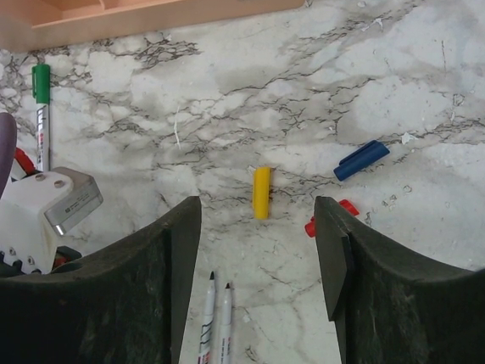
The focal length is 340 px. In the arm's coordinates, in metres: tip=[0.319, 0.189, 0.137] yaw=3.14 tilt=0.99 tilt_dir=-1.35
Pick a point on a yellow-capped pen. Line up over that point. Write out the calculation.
Yellow-capped pen: pixel (263, 173)
Going straight down, the gripper lands at: (311, 195)
Offset right in the image: about -0.036 m
Offset up in the image: about 0.018 m
Image right, in the arm's axes = (cos(yaw), sin(yaw)) = (cos(3.14), sin(3.14)) = (-1.000, 0.002)
Image up, in the arm's axes = (-sin(yaw), cos(yaw)) = (-0.002, -1.000)
Move = offset right * image right + offset up * image up = -0.036 * (-1.000, 0.002) + 0.018 * (-0.002, -1.000) = (0.036, -0.018) m
New position = tip + move = (0.319, 0.189) + (0.036, -0.018) = (0.355, 0.171) m
Length of the move = sqrt(0.036^2 + (-0.018)^2) = 0.040 m
Lined up before moving (within 0.02 m)? 0.040 >= 0.02, so no
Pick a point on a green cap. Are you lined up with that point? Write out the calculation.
Green cap: pixel (42, 70)
Going straight down, the gripper lands at: (311, 195)
Offset right in the image: about -0.273 m
Offset up in the image: about 0.128 m
Image right, in the arm's axes = (cos(yaw), sin(yaw)) = (cos(3.14), sin(3.14)) = (-1.000, 0.002)
Image up, in the arm's axes = (-sin(yaw), cos(yaw)) = (-0.002, -1.000)
Move = offset right * image right + offset up * image up = -0.273 * (-1.000, 0.002) + 0.128 * (-0.002, -1.000) = (0.273, -0.129) m
New position = tip + move = (0.319, 0.189) + (0.273, -0.129) = (0.592, 0.060) m
Length of the move = sqrt(0.273^2 + (-0.129)^2) = 0.302 m
Lined up (within 0.02 m)? 0.302 >= 0.02, so no
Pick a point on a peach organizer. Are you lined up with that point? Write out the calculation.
Peach organizer: pixel (59, 1)
Going straight down, the gripper lands at: (311, 195)
Offset right in the image: about -0.226 m
Offset up in the image: about 0.181 m
Image right, in the arm's axes = (cos(yaw), sin(yaw)) = (cos(3.14), sin(3.14)) = (-1.000, 0.002)
Image up, in the arm's axes = (-sin(yaw), cos(yaw)) = (-0.002, -1.000)
Move = offset right * image right + offset up * image up = -0.226 * (-1.000, 0.002) + 0.181 * (-0.002, -1.000) = (0.226, -0.181) m
New position = tip + move = (0.319, 0.189) + (0.226, -0.181) = (0.545, 0.008) m
Length of the move = sqrt(0.226^2 + (-0.181)^2) = 0.290 m
Lined up (within 0.02 m)? 0.290 >= 0.02, so no
